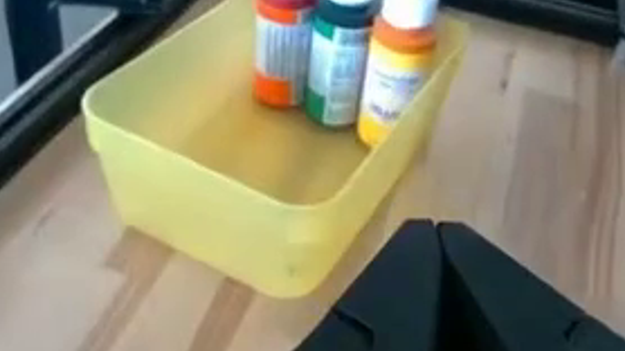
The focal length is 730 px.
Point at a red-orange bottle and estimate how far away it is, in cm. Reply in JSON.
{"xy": [286, 3], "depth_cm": 39.6}
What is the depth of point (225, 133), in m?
0.417
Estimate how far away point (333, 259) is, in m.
0.335
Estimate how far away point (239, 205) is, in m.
0.298
